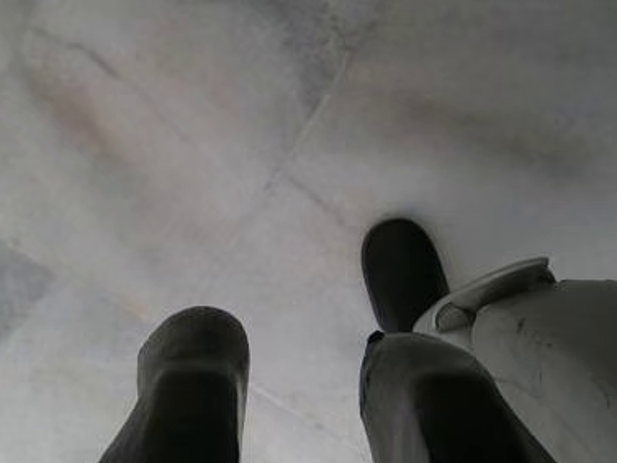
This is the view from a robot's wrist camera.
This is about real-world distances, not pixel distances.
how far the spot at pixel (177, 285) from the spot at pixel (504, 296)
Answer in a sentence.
The direct distance between the spot at pixel (177, 285) and the spot at pixel (504, 296) works out to 40.3 cm.
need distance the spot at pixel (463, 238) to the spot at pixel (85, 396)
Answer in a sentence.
In the real scene, the spot at pixel (463, 238) and the spot at pixel (85, 396) are separated by 41.1 cm, point to point.
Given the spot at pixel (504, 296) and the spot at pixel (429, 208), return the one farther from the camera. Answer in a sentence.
In this photo, of the spot at pixel (504, 296) and the spot at pixel (429, 208), the more distant one is the spot at pixel (429, 208).
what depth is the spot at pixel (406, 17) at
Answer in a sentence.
The spot at pixel (406, 17) appears at a camera distance of 62.6 cm.
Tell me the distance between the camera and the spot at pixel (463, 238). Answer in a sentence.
The distance from the camera to the spot at pixel (463, 238) comes out to 64.5 cm.
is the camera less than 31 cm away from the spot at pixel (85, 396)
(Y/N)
N
